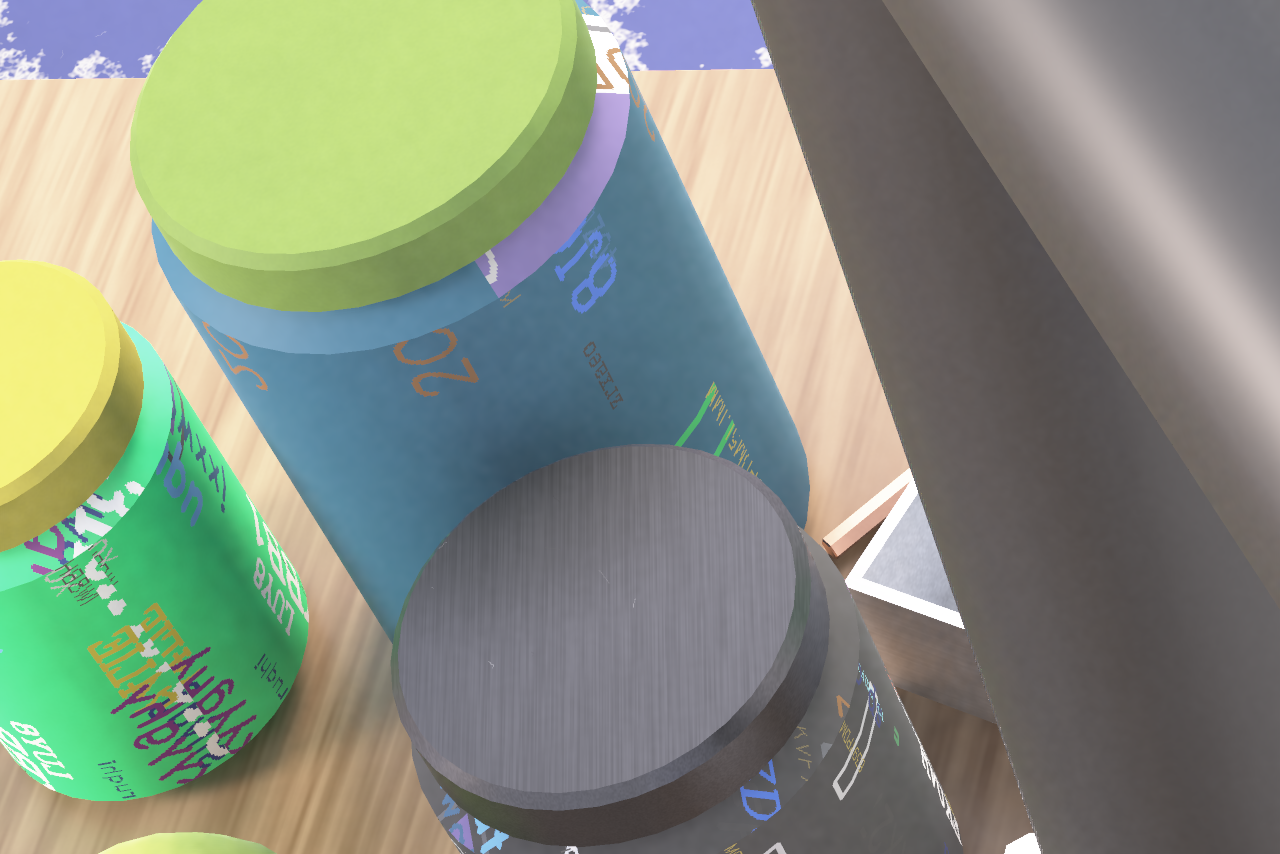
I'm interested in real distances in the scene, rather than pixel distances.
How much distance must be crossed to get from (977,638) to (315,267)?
0.207 metres

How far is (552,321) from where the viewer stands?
721 mm

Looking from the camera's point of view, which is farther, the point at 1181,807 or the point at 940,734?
the point at 940,734

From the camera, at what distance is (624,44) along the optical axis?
1.995 metres

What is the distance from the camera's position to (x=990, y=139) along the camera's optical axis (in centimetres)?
38.6

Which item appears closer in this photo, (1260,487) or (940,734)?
(1260,487)

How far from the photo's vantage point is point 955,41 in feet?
1.265

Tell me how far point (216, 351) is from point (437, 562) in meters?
0.061

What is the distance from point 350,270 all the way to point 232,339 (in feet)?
0.109

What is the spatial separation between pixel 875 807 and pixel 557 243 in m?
0.108

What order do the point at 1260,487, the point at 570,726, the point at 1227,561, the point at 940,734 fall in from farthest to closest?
the point at 940,734 > the point at 570,726 > the point at 1227,561 > the point at 1260,487

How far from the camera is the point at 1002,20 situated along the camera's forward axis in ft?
1.240

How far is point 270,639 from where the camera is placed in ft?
2.669

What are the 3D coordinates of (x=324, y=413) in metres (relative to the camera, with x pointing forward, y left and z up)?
(0.731, 0.054, 0.002)

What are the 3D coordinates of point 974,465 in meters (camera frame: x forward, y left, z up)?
(0.496, -0.039, -0.004)

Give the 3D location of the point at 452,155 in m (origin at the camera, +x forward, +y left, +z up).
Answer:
(0.706, 0.031, 0.045)

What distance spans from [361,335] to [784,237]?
6.64 inches

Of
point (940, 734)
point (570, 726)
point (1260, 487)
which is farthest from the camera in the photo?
point (940, 734)

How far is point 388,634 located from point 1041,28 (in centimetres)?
45.1

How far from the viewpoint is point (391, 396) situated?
0.723 meters

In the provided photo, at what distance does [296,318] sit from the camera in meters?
0.717

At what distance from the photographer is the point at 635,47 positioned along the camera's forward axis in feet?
6.535
